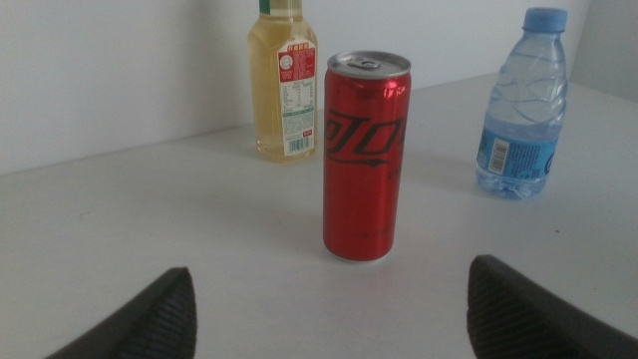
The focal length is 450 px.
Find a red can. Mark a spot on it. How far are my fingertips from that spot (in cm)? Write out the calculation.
Where the fingertips would meet: pixel (337, 289), depth: about 11.9 cm
Red can: pixel (364, 155), depth: about 29.3 cm
Ahead = object depth - fingertip depth = 29.3 - 11.9 = 17.4 cm
Right of the fingertips: about 2.3 cm
Down from the fingertips: about -4.6 cm
Straight-line distance = sqrt(ahead^2 + right^2 + down^2) = sqrt(17.4^2 + 2.3^2 + (-4.6)^2) = 18.1 cm
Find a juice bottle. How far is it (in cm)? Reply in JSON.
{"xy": [282, 85], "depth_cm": 44.5}
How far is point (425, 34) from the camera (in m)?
0.658
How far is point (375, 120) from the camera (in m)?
0.280
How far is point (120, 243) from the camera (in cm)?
36.5
